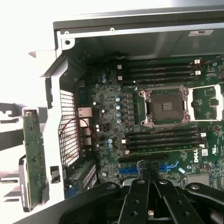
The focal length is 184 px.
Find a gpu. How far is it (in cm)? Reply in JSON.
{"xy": [34, 158], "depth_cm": 30.8}
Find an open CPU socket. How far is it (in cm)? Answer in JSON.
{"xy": [166, 107], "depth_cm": 35.1}
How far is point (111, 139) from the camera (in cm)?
34.4
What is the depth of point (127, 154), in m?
0.33
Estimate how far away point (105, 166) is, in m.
0.35
